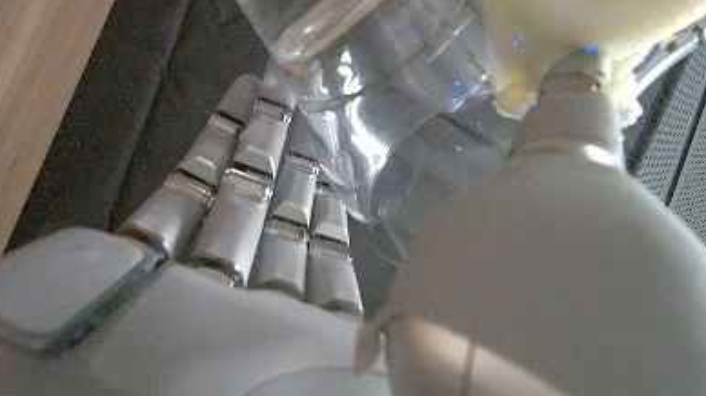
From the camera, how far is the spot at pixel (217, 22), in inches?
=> That's 18.4 inches.
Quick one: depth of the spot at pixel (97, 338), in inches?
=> About 2.2 inches.
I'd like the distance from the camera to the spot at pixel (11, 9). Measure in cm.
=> The spot at pixel (11, 9) sits about 23.3 centimeters away.
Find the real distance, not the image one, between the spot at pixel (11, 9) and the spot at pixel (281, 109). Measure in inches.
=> The distance is about 8.9 inches.
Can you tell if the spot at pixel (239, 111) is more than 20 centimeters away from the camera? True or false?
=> False.
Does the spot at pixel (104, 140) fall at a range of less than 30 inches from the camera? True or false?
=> True.
